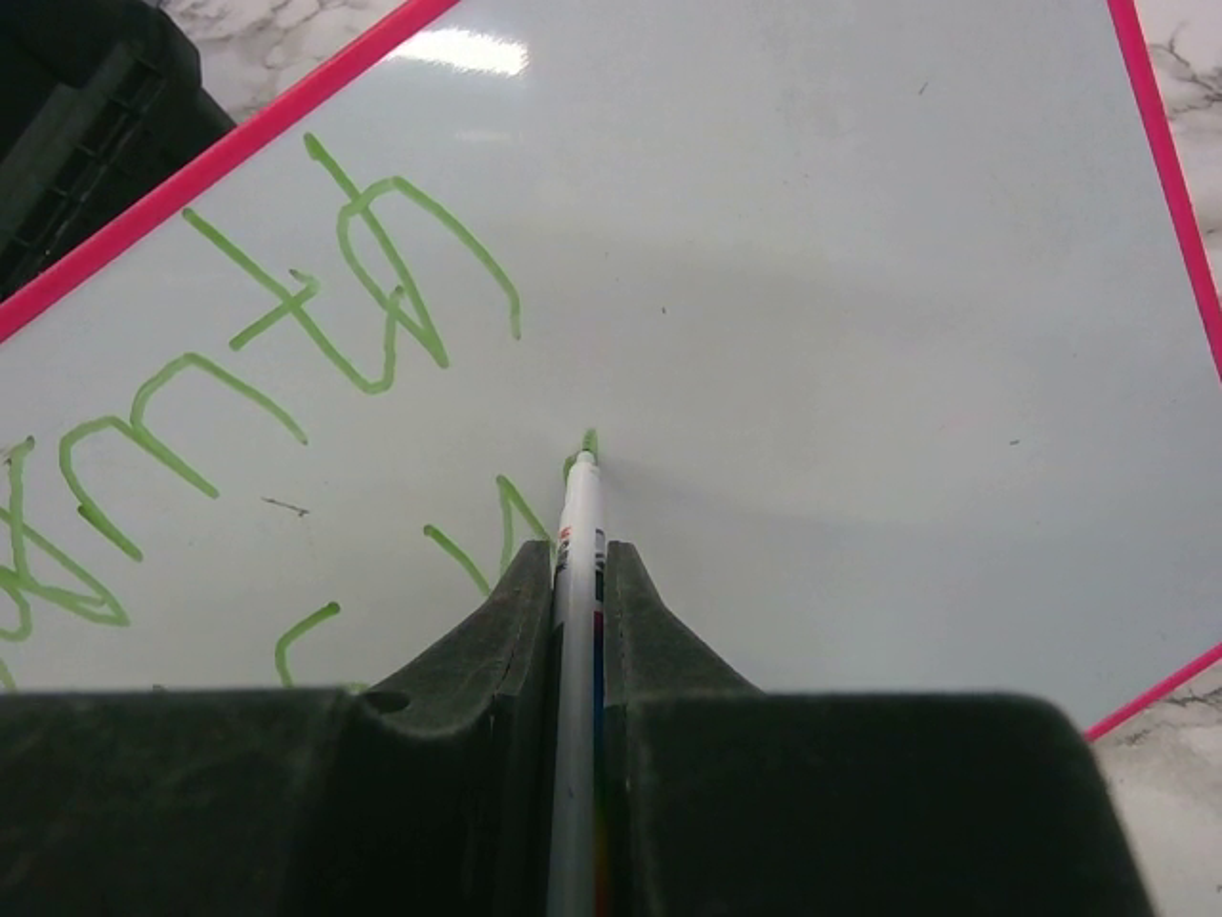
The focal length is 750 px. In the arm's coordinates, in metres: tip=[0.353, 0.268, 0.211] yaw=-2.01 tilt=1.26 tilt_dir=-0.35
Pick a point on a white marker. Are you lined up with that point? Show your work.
White marker: pixel (579, 526)
Going straight down, the gripper lands at: (585, 562)
Error right in the picture ≈ -0.001 m
Error up in the picture ≈ 0.007 m
Picture right, in the arm's axes = (cos(yaw), sin(yaw)) = (cos(-2.01), sin(-2.01)) = (-0.425, -0.905)
Picture up, in the arm's axes = (-sin(yaw), cos(yaw)) = (0.905, -0.425)
Move = error right * picture right + error up * picture up = -0.001 * (-0.425, -0.905) + 0.007 * (0.905, -0.425) = (0.007, -0.002) m
New position = tip + move = (0.353, 0.268) + (0.007, -0.002) = (0.360, 0.266) m
Length of the move = sqrt(0.007^2 + (-0.002)^2) = 0.007 m
Lined up (within 0.02 m)? 0.007 < 0.02, so yes
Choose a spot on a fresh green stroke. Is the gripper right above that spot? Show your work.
Fresh green stroke: pixel (589, 444)
Going straight down, the gripper lands at: (585, 562)
Error right in the picture ≈ -0.007 m
Error up in the picture ≈ 0.036 m
Picture right, in the arm's axes = (cos(yaw), sin(yaw)) = (cos(-2.01), sin(-2.01)) = (-0.425, -0.905)
Picture up, in the arm's axes = (-sin(yaw), cos(yaw)) = (0.905, -0.425)
Move = error right * picture right + error up * picture up = -0.007 * (-0.425, -0.905) + 0.036 * (0.905, -0.425) = (0.036, -0.009) m
New position = tip + move = (0.353, 0.268) + (0.036, -0.009) = (0.389, 0.259) m
Length of the move = sqrt(0.036^2 + (-0.009)^2) = 0.037 m
Lined up (within 0.02 m)? 0.037 >= 0.02, so no
